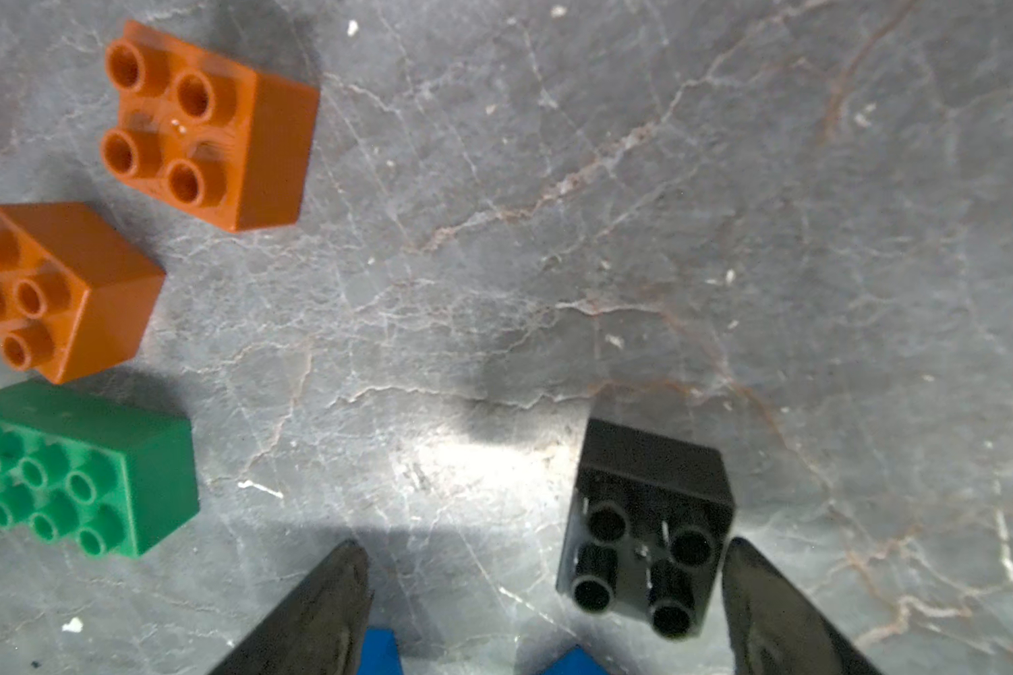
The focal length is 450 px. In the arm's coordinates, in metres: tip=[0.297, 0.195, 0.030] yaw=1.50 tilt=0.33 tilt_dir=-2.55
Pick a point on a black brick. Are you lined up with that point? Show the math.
Black brick: pixel (646, 531)
Where the gripper would land: (565, 495)
Error right in the picture ≈ 0.020 m
Error up in the picture ≈ 0.007 m, ignoring height (the point only appears below the landing spot because of the viewpoint)
Picture right, in the arm's axes = (cos(yaw), sin(yaw)) = (cos(1.50), sin(1.50)) = (0.071, 0.997)
Picture up, in the arm's axes = (-sin(yaw), cos(yaw)) = (-0.997, 0.071)
Move = error right * picture right + error up * picture up = 0.020 * (0.071, 0.997) + 0.007 * (-0.997, 0.071) = (-0.006, 0.020) m
Goal = tip + move = (0.297, 0.195) + (-0.006, 0.020) = (0.291, 0.215) m
Length of the move = sqrt((-0.006)^2 + 0.020^2) = 0.021 m
Lined up (within 0.02 m)? 0.021 >= 0.02, so no
